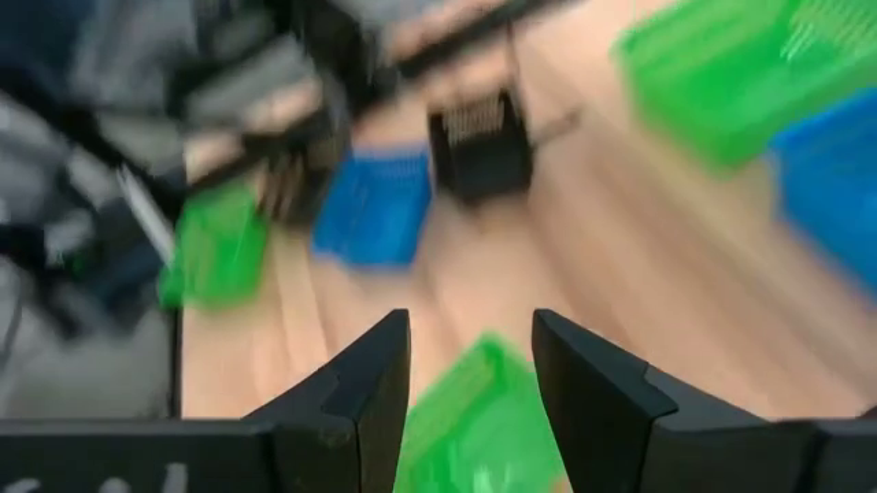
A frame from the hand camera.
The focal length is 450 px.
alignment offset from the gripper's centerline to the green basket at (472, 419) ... right 2.2 centimetres and down 22.8 centimetres
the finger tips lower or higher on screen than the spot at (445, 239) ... lower
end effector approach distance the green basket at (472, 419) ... 22.6 centimetres
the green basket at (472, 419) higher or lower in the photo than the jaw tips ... lower
